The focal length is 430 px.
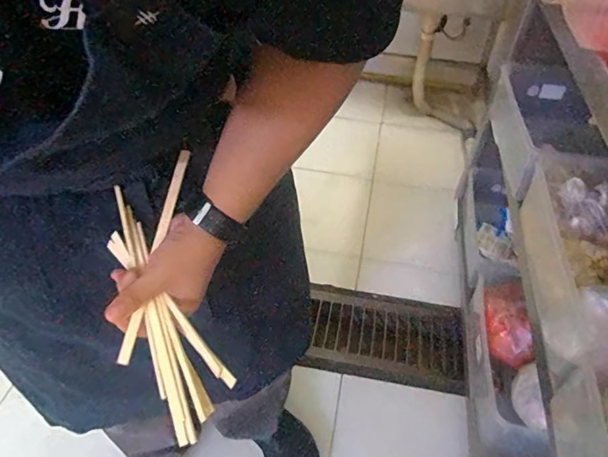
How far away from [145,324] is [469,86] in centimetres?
201.2

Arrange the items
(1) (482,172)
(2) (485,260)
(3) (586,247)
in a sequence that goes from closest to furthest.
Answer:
1. (3) (586,247)
2. (2) (485,260)
3. (1) (482,172)

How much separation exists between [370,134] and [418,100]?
0.27 meters

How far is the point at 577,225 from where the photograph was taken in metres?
0.64

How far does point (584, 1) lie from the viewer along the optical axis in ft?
2.04

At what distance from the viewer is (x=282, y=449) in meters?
0.96

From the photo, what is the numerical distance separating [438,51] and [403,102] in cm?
29.5

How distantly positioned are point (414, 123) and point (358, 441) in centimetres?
147.5

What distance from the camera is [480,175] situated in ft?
4.46

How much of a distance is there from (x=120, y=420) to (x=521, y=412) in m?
0.71

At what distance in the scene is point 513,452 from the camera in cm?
79.7

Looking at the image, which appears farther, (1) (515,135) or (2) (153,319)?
(1) (515,135)

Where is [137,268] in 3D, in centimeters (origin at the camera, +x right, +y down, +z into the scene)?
(-15.5, 3.7, 41.2)

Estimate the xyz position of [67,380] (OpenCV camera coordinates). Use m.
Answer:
(-0.311, 0.199, 0.588)

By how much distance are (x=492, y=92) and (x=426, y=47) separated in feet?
2.96

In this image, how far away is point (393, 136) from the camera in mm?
1983

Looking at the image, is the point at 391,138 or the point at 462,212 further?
the point at 391,138

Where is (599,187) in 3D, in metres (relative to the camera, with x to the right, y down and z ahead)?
(0.458, -0.063, 0.634)

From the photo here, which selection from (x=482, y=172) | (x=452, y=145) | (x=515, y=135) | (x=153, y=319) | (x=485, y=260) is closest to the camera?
(x=153, y=319)

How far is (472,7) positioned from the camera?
4.956ft

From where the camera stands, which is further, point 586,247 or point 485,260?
point 485,260

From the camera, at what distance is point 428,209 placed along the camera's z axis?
1651mm

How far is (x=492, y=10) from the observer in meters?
1.46
